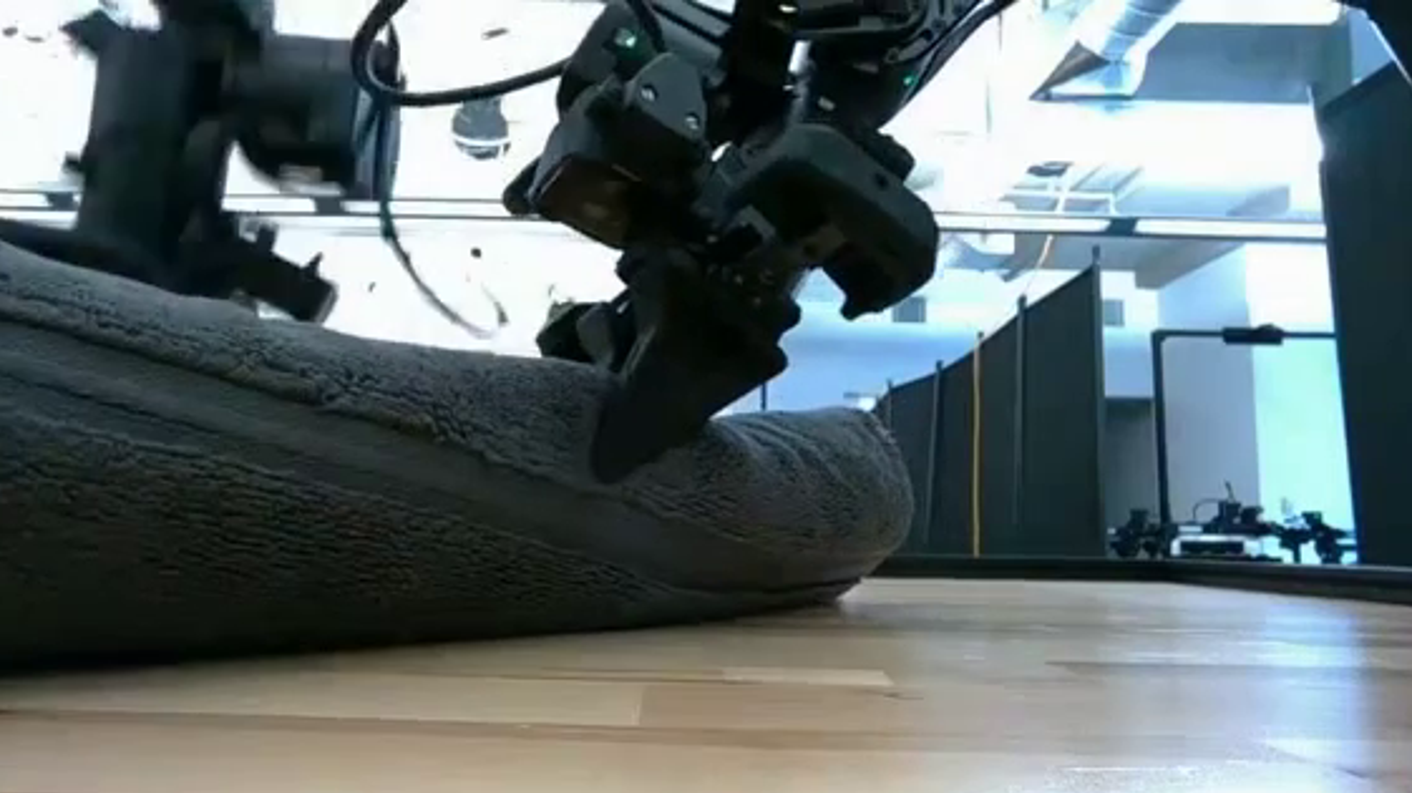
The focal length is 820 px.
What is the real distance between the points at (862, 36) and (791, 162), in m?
0.154
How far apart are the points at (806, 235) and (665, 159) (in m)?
0.066
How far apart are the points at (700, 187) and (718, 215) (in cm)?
1.2
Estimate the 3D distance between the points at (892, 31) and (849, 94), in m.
0.034
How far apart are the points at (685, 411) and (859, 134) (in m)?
0.163
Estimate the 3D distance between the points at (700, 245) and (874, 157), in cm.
11.5
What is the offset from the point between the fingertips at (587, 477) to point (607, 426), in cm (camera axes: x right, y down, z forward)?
0.7, -1.7, -0.4
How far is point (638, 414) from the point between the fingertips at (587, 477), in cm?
2.7
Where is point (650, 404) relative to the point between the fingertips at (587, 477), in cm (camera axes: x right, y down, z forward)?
2.1, -2.5, 0.2
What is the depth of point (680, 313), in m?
0.283
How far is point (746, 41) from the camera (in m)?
0.353
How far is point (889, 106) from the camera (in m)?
0.386
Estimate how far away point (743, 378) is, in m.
0.291
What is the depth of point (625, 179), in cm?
29.4
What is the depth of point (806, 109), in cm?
34.6
